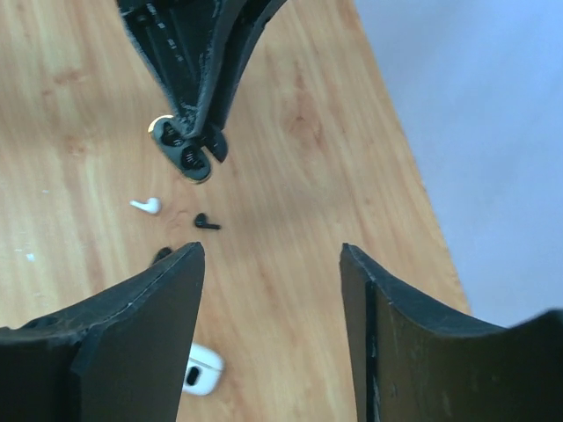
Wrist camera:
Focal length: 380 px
Relative to the jaws, the side-to-side position of the white earbud at (x=151, y=207) is 141 mm to the left.
The gripper's remaining advance to be level with the white earbud at (x=151, y=207) is 186 mm.
